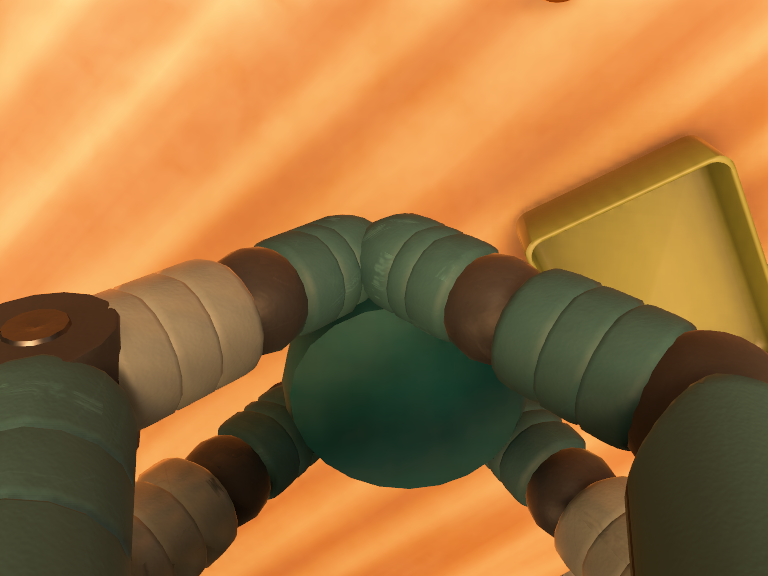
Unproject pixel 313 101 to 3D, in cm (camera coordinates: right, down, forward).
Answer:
(-3.1, -8.2, 29.9)

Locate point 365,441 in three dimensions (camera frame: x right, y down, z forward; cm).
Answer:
(-0.3, 2.8, 12.2)

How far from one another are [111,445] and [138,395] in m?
0.01

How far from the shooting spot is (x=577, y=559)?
0.347 ft

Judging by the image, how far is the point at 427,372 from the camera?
11.4 centimetres

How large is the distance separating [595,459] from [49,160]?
29.0 centimetres

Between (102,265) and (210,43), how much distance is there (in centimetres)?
12.6

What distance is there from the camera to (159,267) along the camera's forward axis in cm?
34.0

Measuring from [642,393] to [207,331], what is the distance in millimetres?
53

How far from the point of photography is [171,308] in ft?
0.27

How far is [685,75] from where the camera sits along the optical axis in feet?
0.95

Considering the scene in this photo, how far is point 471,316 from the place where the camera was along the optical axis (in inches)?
3.62

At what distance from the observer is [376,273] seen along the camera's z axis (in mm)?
103

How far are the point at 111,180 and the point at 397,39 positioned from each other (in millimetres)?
148

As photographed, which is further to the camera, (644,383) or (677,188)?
(677,188)

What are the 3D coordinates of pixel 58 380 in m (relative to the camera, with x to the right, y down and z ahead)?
(-0.032, 0.009, 0.068)

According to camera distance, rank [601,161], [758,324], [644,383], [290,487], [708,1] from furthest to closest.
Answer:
[290,487] → [758,324] → [601,161] → [708,1] → [644,383]

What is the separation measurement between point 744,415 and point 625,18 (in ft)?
0.84

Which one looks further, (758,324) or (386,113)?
(758,324)

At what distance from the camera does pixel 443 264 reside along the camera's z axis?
96 mm

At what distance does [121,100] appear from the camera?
0.988 feet

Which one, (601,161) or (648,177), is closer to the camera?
(648,177)

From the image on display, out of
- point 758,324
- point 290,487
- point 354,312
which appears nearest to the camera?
point 354,312
